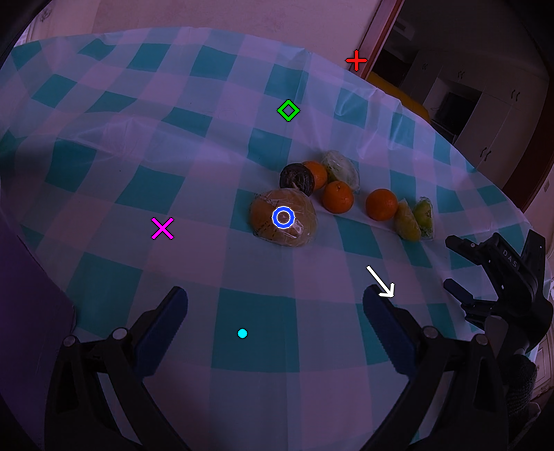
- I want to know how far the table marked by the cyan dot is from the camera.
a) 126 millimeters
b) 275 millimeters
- a) 126 millimeters
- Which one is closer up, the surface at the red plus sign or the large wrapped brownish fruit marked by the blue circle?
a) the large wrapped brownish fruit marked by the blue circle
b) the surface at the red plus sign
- a) the large wrapped brownish fruit marked by the blue circle
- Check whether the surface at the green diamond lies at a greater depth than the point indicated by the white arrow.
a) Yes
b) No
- a) Yes
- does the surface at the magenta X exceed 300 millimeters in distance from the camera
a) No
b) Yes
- a) No
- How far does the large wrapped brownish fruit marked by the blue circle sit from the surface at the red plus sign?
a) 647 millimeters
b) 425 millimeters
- a) 647 millimeters
